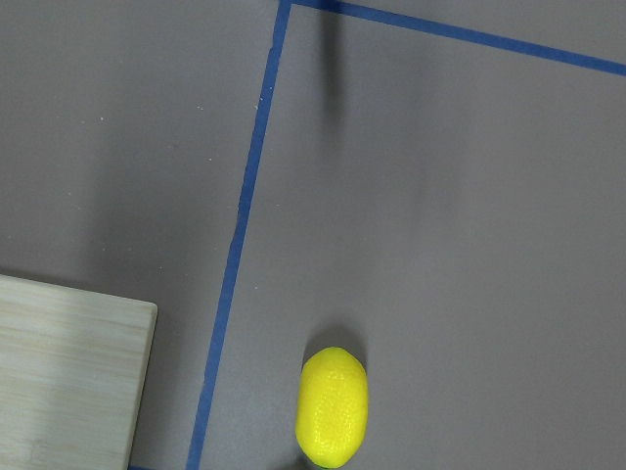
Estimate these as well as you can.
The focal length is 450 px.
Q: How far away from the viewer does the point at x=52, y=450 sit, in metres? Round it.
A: The point at x=52, y=450 sits about 0.34m away.
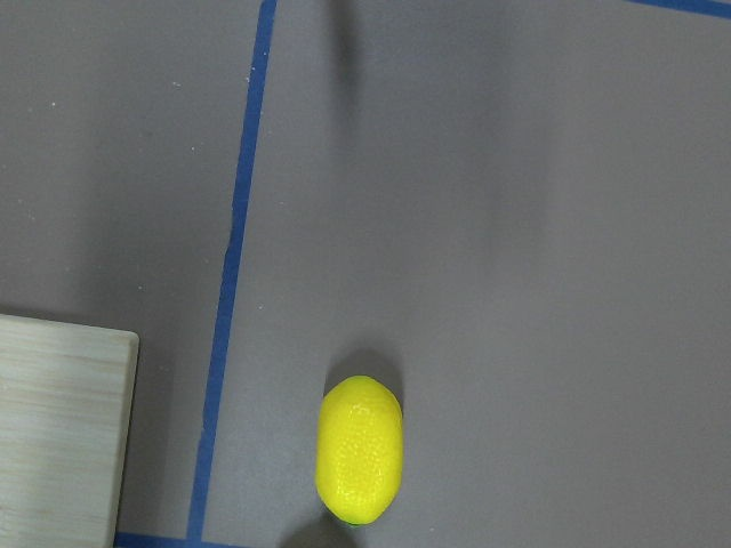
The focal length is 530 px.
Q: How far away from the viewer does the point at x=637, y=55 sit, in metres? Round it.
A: The point at x=637, y=55 sits about 0.34m away.
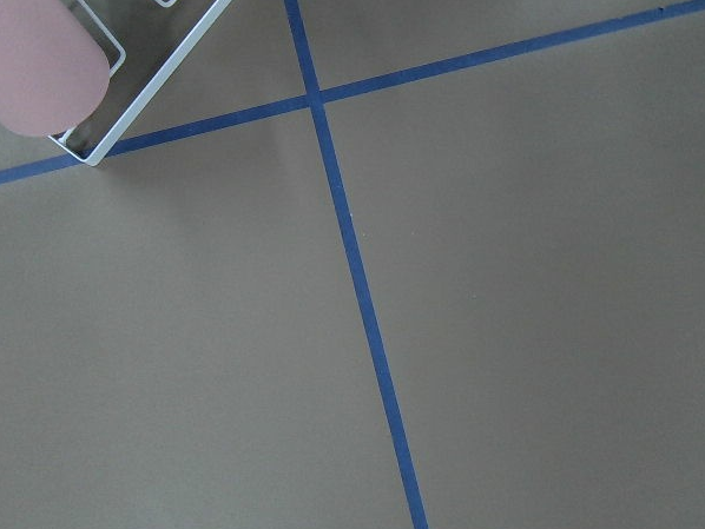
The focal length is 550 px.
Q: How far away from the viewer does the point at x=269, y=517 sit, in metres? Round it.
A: The point at x=269, y=517 sits about 0.39m away.
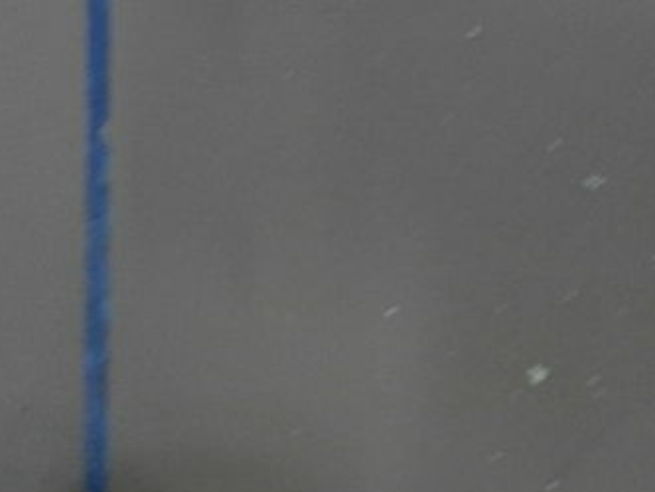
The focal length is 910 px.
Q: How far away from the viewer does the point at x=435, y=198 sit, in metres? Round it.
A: The point at x=435, y=198 sits about 0.31m away.
